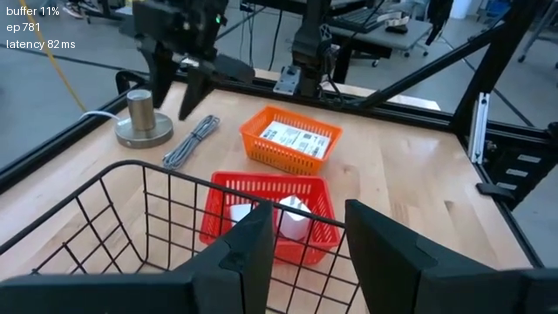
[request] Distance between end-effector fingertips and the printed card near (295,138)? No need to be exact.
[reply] 40 centimetres
